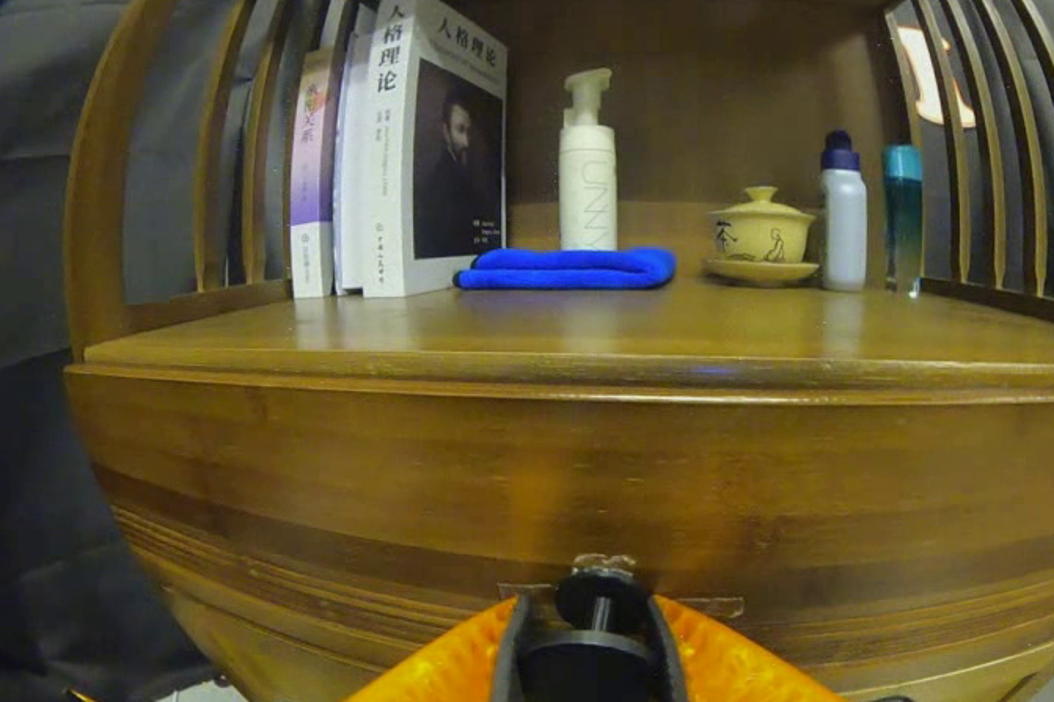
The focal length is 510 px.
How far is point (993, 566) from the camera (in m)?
0.11
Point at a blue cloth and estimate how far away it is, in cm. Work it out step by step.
Pixel: (512, 269)
Opposite edges: (465, 268), (674, 268)
Size in pixels = 674 - 465 = 209 px
Actual size: about 14.2 cm
Distance from the camera = focal length * actual size / size in pixels = 510 * 14.2 / 209 = 34.7 cm
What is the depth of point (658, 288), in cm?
32.6
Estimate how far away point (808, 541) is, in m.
0.12
